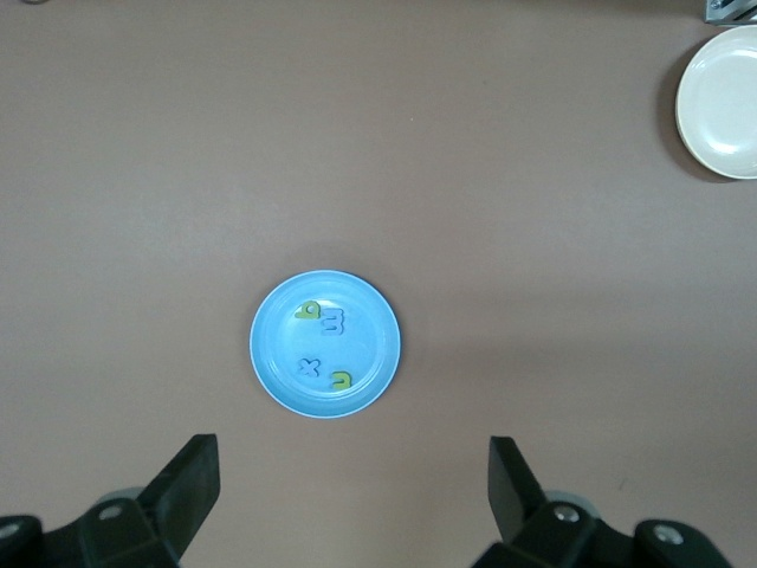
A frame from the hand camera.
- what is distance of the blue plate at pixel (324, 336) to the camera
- Roughly 62.8 cm from the viewpoint.
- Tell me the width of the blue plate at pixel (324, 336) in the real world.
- Just about 20.0 cm.
